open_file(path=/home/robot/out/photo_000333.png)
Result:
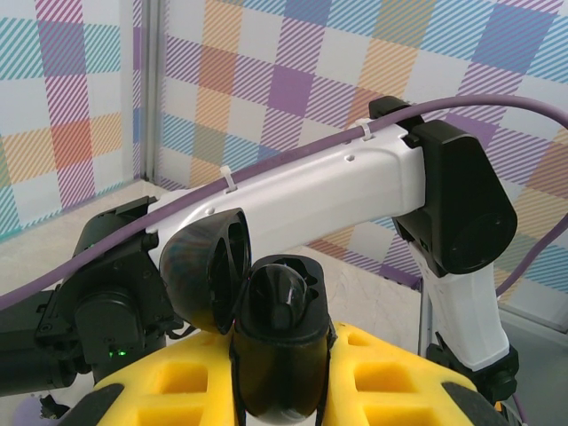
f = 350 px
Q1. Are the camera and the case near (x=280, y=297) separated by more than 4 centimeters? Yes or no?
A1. yes

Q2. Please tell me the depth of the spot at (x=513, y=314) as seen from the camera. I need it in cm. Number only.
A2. 70.8

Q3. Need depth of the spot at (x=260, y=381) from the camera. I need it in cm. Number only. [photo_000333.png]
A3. 6.8

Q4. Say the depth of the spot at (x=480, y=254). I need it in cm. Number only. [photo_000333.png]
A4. 25.4

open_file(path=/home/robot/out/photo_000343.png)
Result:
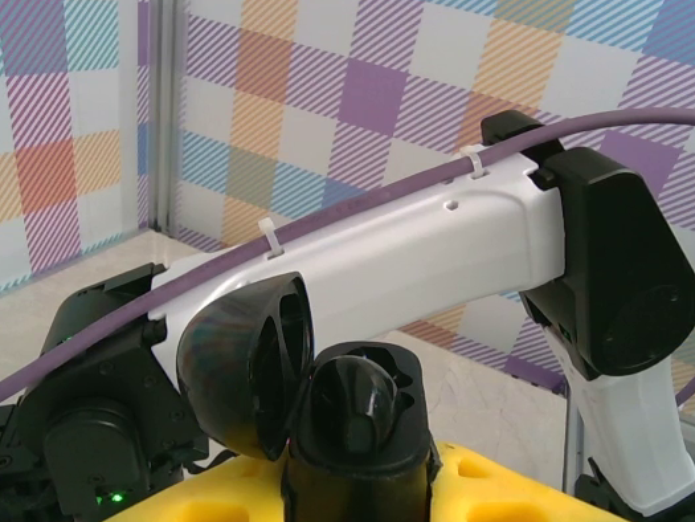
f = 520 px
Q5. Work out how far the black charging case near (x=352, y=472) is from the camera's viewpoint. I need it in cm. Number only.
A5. 6.4

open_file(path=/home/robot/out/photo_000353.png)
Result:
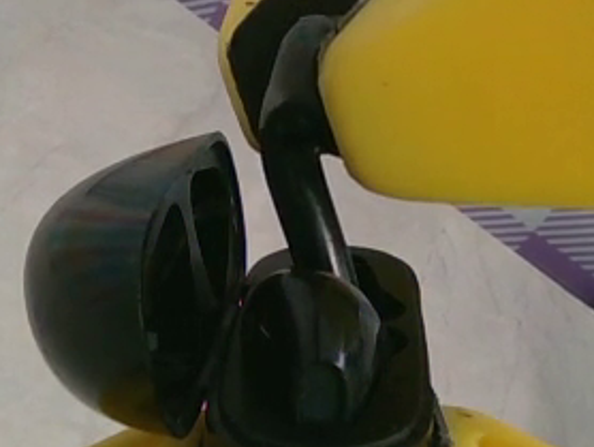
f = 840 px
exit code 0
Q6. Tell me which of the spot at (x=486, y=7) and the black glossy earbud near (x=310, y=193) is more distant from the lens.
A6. black glossy earbud near (x=310, y=193)

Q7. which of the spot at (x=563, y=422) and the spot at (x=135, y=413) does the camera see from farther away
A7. spot at (x=563, y=422)

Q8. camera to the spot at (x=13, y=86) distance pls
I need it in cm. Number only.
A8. 51.7

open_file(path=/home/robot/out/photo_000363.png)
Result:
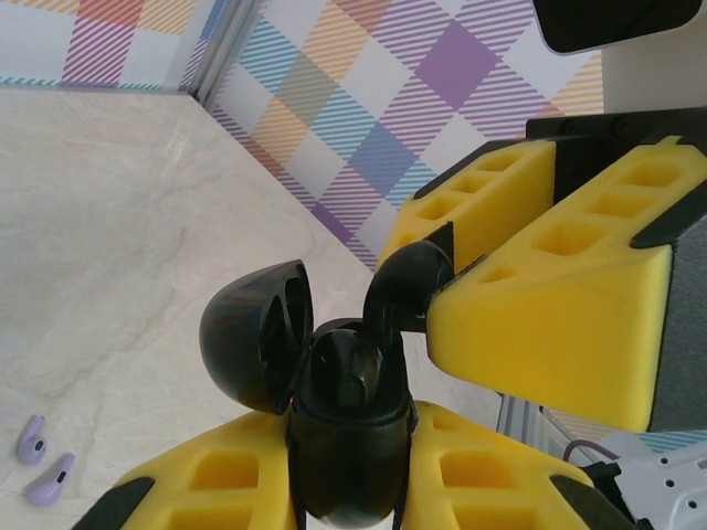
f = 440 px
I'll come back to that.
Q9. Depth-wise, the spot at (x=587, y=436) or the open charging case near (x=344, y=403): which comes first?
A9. open charging case near (x=344, y=403)

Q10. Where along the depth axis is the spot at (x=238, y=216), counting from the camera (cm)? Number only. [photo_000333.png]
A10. 9.3

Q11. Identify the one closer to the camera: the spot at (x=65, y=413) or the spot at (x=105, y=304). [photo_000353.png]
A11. spot at (x=105, y=304)

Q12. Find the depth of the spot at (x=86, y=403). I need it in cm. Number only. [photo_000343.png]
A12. 20.2

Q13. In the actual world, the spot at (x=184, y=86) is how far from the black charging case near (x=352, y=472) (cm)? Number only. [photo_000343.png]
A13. 88.4

